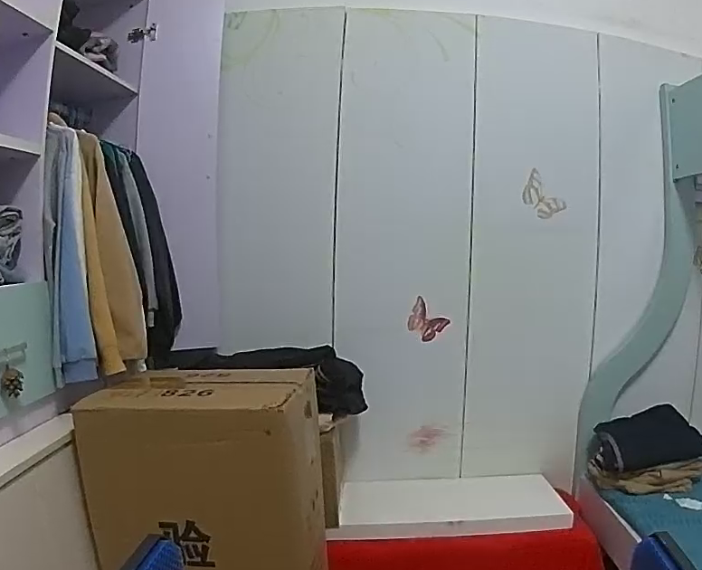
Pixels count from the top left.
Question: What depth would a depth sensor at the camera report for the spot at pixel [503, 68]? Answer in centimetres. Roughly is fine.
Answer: Somewhere near 164cm.

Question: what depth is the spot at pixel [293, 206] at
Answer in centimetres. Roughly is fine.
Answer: Its depth is about 169cm.

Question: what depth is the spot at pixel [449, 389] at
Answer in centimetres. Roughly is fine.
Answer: It's 169cm away.

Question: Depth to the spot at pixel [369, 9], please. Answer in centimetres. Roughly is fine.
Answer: Its depth is about 166cm.

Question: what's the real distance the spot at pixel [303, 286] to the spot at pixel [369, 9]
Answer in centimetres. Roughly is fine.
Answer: Around 92cm.

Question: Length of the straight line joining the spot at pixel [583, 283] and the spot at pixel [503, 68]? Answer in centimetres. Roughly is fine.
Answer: The distance is about 73cm.

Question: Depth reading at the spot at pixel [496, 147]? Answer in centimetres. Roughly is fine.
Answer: 165cm.

